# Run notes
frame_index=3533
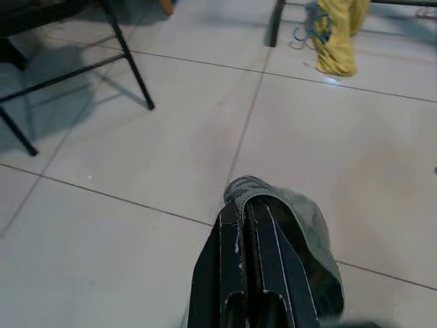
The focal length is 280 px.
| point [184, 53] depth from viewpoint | 97.5 cm |
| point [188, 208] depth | 74.0 cm |
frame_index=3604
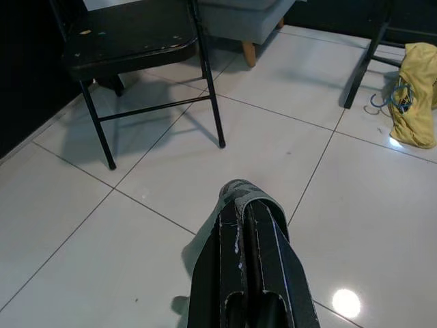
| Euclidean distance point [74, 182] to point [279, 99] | 77.9 cm |
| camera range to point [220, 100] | 107.9 cm |
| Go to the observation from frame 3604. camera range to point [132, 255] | 76.4 cm |
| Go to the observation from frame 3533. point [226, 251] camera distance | 7.6 cm |
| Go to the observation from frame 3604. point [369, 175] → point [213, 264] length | 88.9 cm |
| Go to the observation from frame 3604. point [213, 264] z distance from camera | 7.3 cm |
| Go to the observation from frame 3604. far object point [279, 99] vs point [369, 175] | point [279, 99] |
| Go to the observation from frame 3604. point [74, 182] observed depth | 91.3 cm |
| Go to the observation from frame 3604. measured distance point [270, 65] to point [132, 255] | 90.9 cm |
